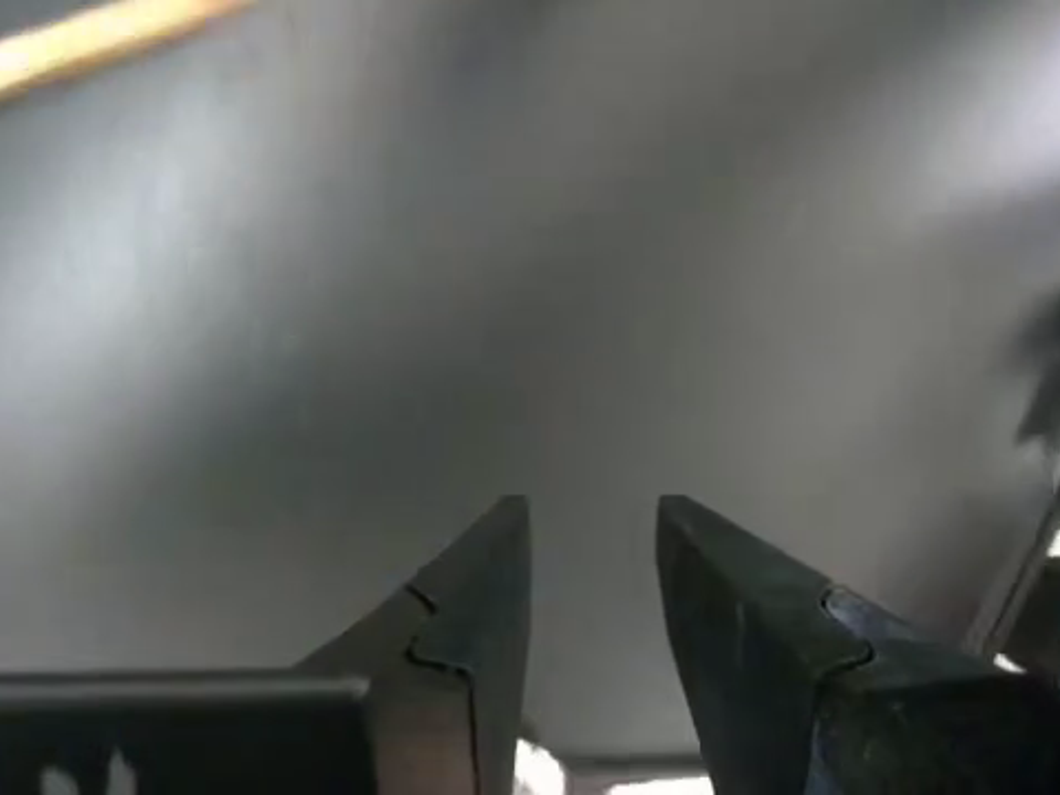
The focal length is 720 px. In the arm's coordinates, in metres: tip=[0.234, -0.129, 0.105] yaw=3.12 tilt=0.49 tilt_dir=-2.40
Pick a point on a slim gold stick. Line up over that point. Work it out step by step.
Slim gold stick: pixel (104, 34)
Going straight down, the gripper lands at: (430, 464)
Error right in the image ≈ -0.085 m
Error up in the image ≈ 0.112 m
Image right, in the arm's axes = (cos(yaw), sin(yaw)) = (cos(3.12), sin(3.12)) = (-1.000, 0.022)
Image up, in the arm's axes = (-sin(yaw), cos(yaw)) = (-0.022, -1.000)
Move = error right × image right + error up × image up = -0.085 × (-1.000, 0.022) + 0.112 × (-0.022, -1.000) = (0.083, -0.114) m
Target = tip + move = (0.234, -0.129) + (0.083, -0.114) = (0.317, -0.243) m
Distance to move = √(0.083² + (-0.114)²) = 0.141 m
Lined up to begin with (within 0.02 m)? 0.141 ≥ 0.02, so no
